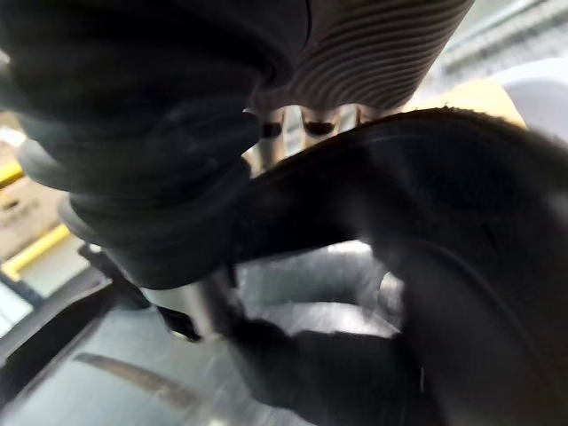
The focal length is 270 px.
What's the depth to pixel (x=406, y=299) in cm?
9.0 cm
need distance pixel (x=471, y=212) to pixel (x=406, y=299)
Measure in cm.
3.4 cm
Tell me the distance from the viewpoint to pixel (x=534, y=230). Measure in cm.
6.8 cm
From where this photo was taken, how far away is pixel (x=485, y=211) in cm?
7.8 cm
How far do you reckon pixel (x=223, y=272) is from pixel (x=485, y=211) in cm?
7.9 cm
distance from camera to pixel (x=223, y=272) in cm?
8.1 cm
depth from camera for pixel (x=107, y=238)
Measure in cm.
6.7 cm
